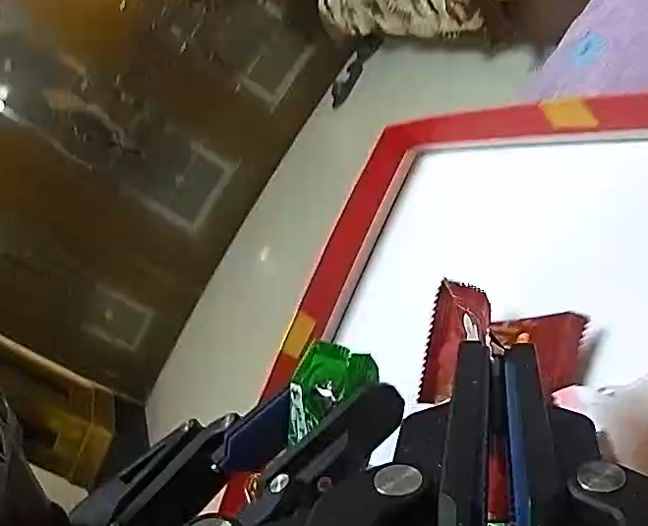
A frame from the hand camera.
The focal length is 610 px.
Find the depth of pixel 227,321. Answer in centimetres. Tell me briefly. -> The estimated depth of pixel 227,321 from the camera is 279.7 centimetres.
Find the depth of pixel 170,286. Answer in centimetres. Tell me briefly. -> The estimated depth of pixel 170,286 from the camera is 322.0 centimetres.
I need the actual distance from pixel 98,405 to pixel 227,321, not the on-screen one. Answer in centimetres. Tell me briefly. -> distance from pixel 98,405 to pixel 227,321 is roughly 96.7 centimetres
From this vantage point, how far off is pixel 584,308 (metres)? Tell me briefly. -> The distance between the lens and pixel 584,308 is 0.217 metres.
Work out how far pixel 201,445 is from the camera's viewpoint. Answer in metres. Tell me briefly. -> Seen from the camera, pixel 201,445 lies at a depth of 0.221 metres.
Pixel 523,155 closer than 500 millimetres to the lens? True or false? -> True
